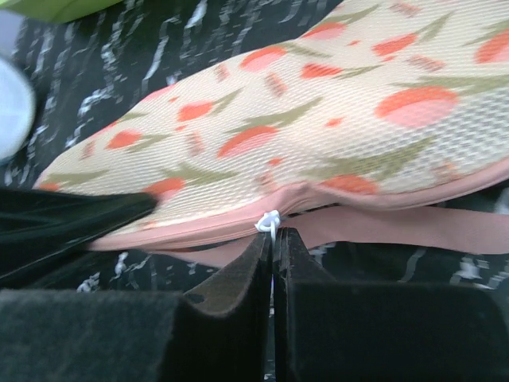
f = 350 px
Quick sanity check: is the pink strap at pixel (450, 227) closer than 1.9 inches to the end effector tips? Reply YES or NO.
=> NO.
